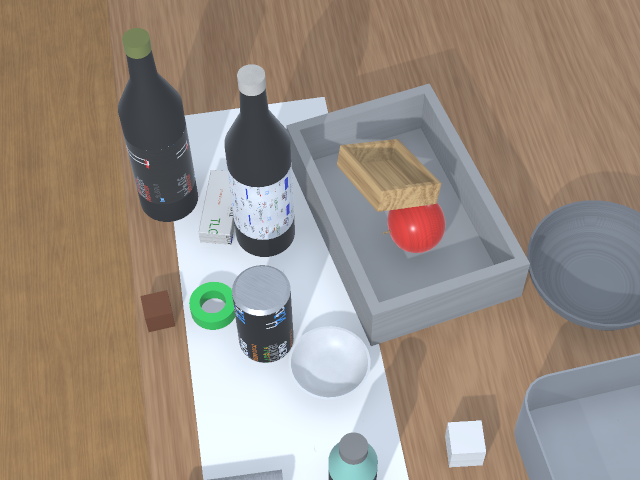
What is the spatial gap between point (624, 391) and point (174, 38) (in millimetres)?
804

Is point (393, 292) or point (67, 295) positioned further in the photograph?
point (67, 295)

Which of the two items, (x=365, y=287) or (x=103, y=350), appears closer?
(x=365, y=287)

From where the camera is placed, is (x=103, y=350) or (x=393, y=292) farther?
(x=103, y=350)

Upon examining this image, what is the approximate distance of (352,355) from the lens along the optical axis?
4.450ft

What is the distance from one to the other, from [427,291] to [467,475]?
8.41 inches

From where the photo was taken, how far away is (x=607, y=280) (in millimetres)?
1416

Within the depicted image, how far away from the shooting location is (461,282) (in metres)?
1.333

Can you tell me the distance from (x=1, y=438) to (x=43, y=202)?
0.566m

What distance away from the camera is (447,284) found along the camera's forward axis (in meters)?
1.331

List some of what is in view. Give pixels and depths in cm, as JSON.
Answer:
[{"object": "bottle", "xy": [156, 135], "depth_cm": 132.8}, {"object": "bowl", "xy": [329, 362], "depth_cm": 135.6}]

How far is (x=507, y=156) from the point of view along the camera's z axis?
1.529 meters

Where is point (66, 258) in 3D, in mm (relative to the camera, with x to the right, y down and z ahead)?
(-547, 40, 2460)

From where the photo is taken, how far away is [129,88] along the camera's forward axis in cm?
130.1

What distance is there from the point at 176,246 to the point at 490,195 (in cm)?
40.2

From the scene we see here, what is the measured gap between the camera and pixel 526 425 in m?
1.244

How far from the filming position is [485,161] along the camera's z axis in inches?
60.05

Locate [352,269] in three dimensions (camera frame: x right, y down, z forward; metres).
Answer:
(0.038, 0.035, 1.344)
